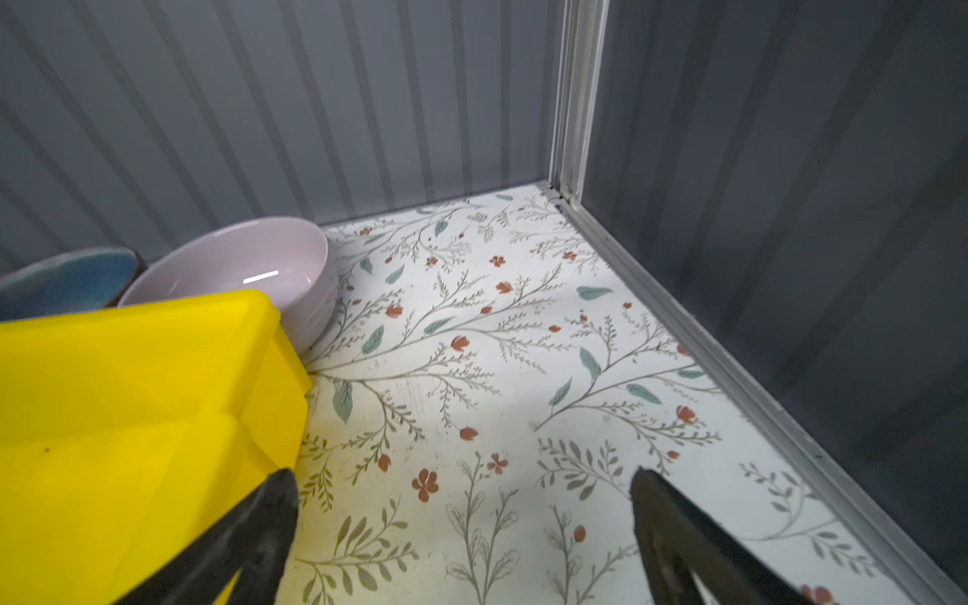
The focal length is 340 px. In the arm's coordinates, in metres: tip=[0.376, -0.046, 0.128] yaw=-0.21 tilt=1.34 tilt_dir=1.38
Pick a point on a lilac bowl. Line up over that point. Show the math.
Lilac bowl: pixel (245, 268)
Where the gripper would land: (478, 593)
Error right in the picture: about -0.220 m
Error up in the picture: about 0.235 m
Picture right, in the arm's axes = (cos(yaw), sin(yaw)) = (cos(-0.21), sin(-0.21)) = (0.978, -0.208)
Picture up, in the arm's axes = (-sin(yaw), cos(yaw)) = (0.208, 0.978)
Move = error right * picture right + error up * picture up = -0.220 * (0.978, -0.208) + 0.235 * (0.208, 0.978) = (-0.166, 0.276) m
Goal = tip + move = (0.376, -0.046) + (-0.166, 0.276) = (0.210, 0.230) m
Distance to move = sqrt((-0.166)^2 + 0.276^2) = 0.322 m
Lined up already (within 0.02 m)? 0.322 >= 0.02, so no
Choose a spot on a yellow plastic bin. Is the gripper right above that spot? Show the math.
Yellow plastic bin: pixel (132, 391)
Where the gripper would land: (478, 593)
Error right in the picture: about -0.228 m
Error up in the picture: about 0.098 m
Picture right, in the arm's axes = (cos(yaw), sin(yaw)) = (cos(-0.21), sin(-0.21)) = (0.978, -0.208)
Picture up, in the arm's axes = (-sin(yaw), cos(yaw)) = (0.208, 0.978)
Move = error right * picture right + error up * picture up = -0.228 * (0.978, -0.208) + 0.098 * (0.208, 0.978) = (-0.203, 0.143) m
Goal = tip + move = (0.376, -0.046) + (-0.203, 0.143) = (0.173, 0.097) m
Distance to move = sqrt((-0.203)^2 + 0.143^2) = 0.248 m
Lined up (within 0.02 m)? 0.248 >= 0.02, so no
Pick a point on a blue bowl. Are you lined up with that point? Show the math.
Blue bowl: pixel (69, 278)
Where the gripper would land: (478, 593)
Error right in the picture: about -0.377 m
Error up in the picture: about 0.218 m
Picture right, in the arm's axes = (cos(yaw), sin(yaw)) = (cos(-0.21), sin(-0.21)) = (0.978, -0.208)
Picture up, in the arm's axes = (-sin(yaw), cos(yaw)) = (0.208, 0.978)
Move = error right * picture right + error up * picture up = -0.377 * (0.978, -0.208) + 0.218 * (0.208, 0.978) = (-0.323, 0.292) m
Goal = tip + move = (0.376, -0.046) + (-0.323, 0.292) = (0.053, 0.246) m
Distance to move = sqrt((-0.323)^2 + 0.292^2) = 0.435 m
Lined up (within 0.02 m)? 0.435 >= 0.02, so no
